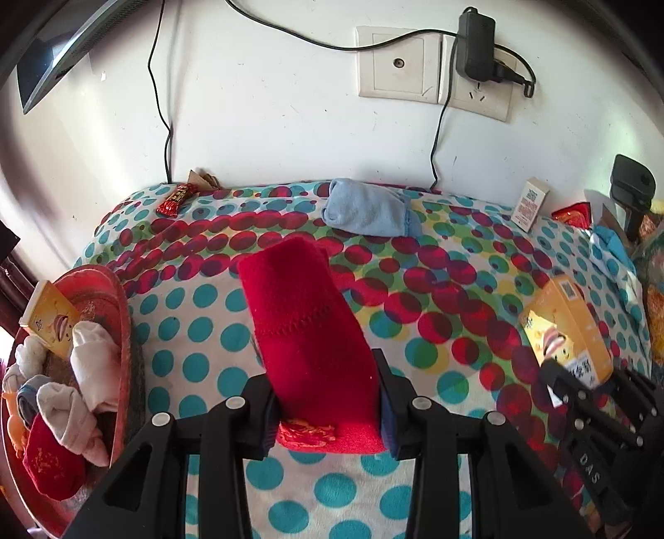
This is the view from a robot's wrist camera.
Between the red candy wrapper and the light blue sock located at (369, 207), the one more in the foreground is the light blue sock.
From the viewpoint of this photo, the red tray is 16 cm away.
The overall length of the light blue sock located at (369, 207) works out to 9 cm.
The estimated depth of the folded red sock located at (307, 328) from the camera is 8 cm.
